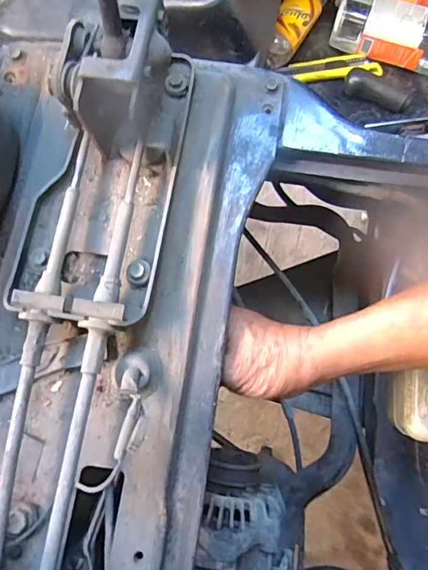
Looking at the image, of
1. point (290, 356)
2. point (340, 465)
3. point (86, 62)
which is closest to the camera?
point (86, 62)

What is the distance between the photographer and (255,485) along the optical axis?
1.505ft

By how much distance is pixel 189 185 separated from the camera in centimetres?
38.0

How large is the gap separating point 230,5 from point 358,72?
0.779 ft

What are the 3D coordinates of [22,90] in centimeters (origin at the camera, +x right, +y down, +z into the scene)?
(-16.6, -17.3, 40.5)

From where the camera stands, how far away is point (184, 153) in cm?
38.1

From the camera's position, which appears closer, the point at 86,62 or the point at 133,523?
the point at 86,62

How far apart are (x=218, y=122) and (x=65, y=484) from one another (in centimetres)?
28.2

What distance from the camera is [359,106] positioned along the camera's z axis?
2.054 feet

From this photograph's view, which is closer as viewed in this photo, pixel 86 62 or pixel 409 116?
pixel 86 62

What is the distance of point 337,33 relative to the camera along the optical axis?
631 mm

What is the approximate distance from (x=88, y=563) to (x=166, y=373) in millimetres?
140

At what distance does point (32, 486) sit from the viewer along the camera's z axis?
13.75 inches

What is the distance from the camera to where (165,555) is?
34.0cm

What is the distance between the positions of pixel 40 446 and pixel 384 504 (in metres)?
0.389

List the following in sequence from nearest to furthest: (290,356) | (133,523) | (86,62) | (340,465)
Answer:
1. (86,62)
2. (133,523)
3. (290,356)
4. (340,465)

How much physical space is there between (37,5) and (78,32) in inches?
14.19

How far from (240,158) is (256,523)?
30.1cm

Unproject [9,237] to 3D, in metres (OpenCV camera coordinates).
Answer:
(-0.158, -0.041, 0.379)

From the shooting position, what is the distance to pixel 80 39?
31.1 cm

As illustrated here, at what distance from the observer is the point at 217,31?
0.482 meters

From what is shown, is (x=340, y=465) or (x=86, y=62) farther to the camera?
(x=340, y=465)

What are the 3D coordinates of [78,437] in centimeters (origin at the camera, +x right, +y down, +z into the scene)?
(-8.6, 9.4, 33.2)
